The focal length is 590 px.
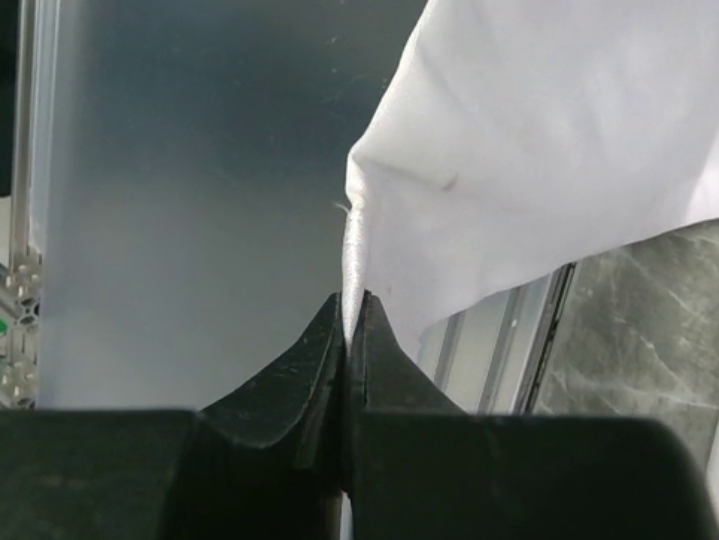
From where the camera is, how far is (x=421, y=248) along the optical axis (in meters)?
0.174

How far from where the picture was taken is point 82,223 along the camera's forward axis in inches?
21.59

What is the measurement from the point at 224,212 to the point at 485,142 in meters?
0.286

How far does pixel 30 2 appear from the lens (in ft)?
1.842

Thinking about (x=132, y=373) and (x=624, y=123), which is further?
(x=132, y=373)

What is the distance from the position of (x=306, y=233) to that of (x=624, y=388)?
206mm

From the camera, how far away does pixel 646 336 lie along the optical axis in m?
0.264

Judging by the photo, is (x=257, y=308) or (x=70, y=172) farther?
(x=70, y=172)

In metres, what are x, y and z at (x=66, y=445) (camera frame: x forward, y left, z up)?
(0.034, 0.016, -0.010)

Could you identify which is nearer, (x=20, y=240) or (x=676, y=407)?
(x=676, y=407)

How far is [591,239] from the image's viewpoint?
236 millimetres

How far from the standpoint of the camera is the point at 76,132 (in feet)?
1.758

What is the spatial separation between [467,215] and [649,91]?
0.087m

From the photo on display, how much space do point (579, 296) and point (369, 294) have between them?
0.175m

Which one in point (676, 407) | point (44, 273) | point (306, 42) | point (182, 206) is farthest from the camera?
point (44, 273)

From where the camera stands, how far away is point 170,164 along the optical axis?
0.454 meters

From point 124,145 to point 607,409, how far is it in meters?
0.415

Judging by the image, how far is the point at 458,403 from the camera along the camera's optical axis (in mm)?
328

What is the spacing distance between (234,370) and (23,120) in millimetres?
375

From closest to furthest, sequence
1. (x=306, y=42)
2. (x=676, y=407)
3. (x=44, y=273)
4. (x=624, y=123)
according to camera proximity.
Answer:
(x=624, y=123)
(x=676, y=407)
(x=306, y=42)
(x=44, y=273)

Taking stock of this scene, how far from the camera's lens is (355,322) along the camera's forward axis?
11.9 centimetres

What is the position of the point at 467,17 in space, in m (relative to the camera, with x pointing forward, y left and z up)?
(0.152, -0.029, 0.068)

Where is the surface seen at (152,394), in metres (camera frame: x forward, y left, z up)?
(0.514, 0.177, -0.107)
